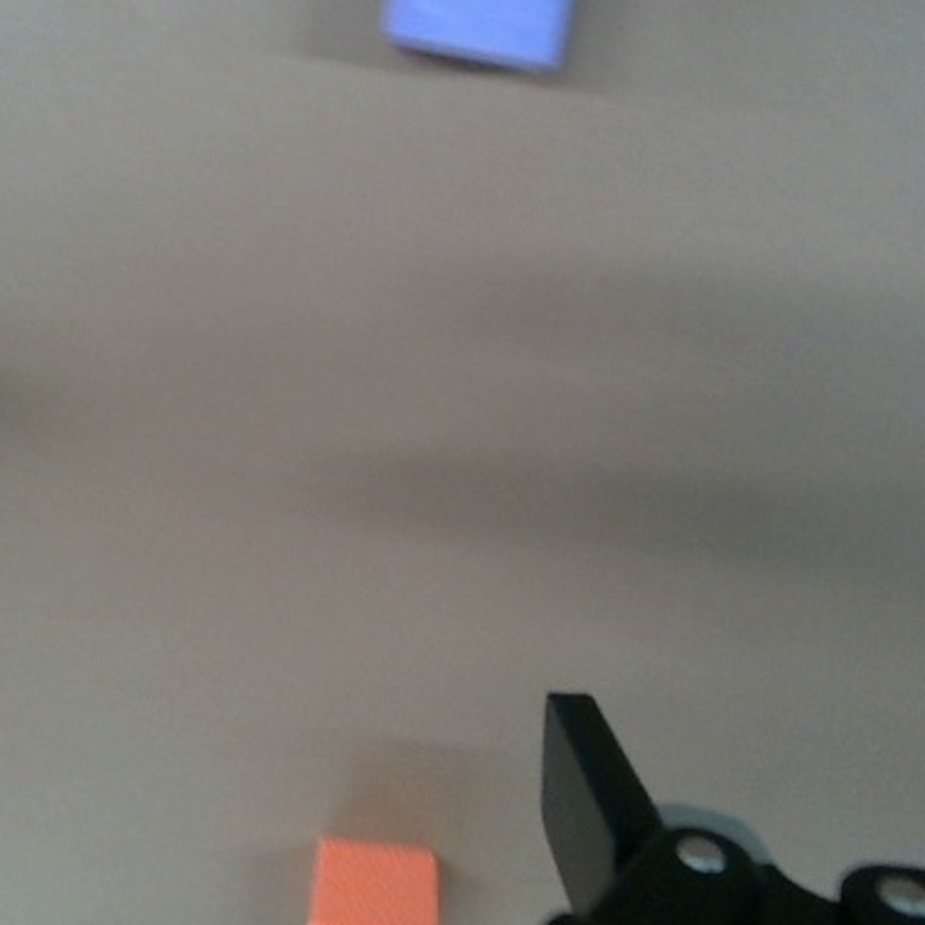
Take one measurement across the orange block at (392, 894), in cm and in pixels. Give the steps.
True size ≈ 6.5 cm
Endpoints: (311, 894), (441, 894)
Size in the image = 441 − 311 = 130 px
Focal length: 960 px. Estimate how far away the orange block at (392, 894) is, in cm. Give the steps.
Distance = focal length × true size / size in the image = 960 × 6.5 / 130 = 48.0 cm
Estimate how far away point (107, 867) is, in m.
0.51
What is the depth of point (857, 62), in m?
0.38
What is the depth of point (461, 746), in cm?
47.6
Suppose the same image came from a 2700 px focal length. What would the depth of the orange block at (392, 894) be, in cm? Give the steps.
Distance = focal length × true size / size in the image = 2700 × 6.5 / 130 = 135.0 cm
